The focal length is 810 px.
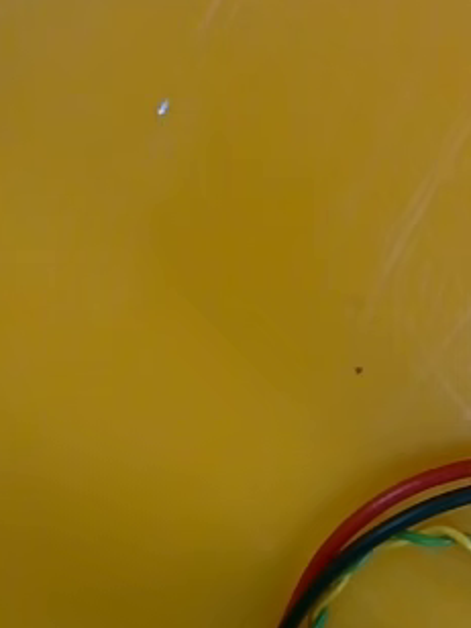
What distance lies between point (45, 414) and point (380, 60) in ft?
0.17

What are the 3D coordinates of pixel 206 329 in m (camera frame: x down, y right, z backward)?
(0.002, -0.003, -0.087)

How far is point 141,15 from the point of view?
0.274 ft

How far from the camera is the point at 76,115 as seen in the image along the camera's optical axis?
0.278 ft

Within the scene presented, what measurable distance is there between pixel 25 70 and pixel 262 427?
1.73 inches

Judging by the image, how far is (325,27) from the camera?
0.08m

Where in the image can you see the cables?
(455, 496)

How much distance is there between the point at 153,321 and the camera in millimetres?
87

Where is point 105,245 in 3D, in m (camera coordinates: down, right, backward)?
(-0.007, -0.014, -0.086)

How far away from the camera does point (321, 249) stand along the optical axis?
86 mm

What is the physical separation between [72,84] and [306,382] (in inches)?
1.53

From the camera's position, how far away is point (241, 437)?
0.09 meters

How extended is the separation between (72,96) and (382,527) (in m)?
0.06

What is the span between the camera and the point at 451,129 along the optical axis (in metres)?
0.09

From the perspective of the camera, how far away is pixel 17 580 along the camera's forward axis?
0.09 metres
